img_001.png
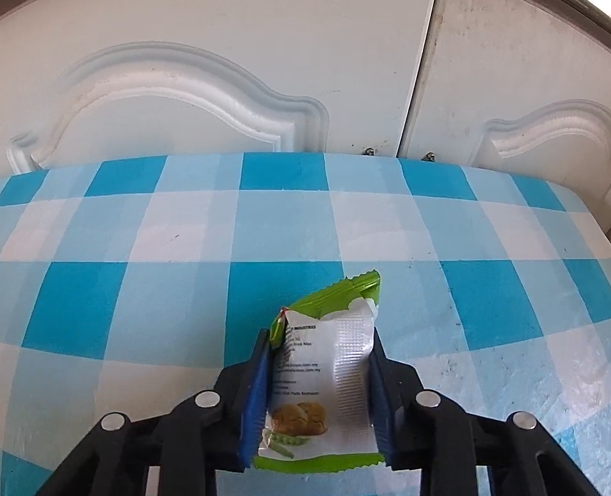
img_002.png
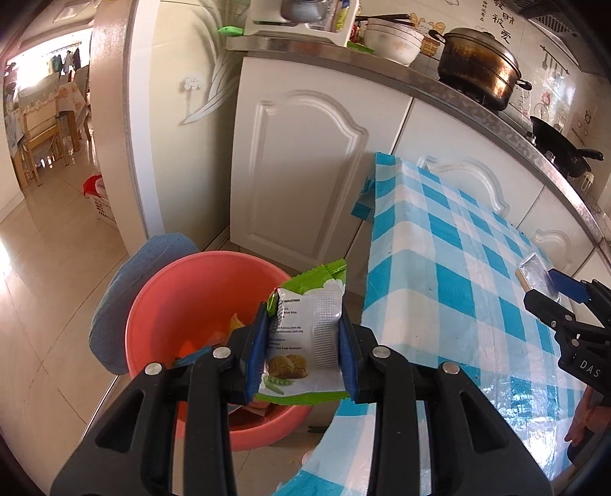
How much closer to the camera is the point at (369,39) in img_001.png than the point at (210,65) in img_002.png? 254 millimetres
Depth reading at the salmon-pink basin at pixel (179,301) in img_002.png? about 283 millimetres
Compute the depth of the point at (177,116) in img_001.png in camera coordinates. about 204 millimetres
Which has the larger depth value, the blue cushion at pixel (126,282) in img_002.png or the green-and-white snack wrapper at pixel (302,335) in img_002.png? the blue cushion
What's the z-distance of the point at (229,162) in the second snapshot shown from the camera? about 749 millimetres
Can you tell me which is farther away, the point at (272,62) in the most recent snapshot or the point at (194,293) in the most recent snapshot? the point at (272,62) in the most recent snapshot
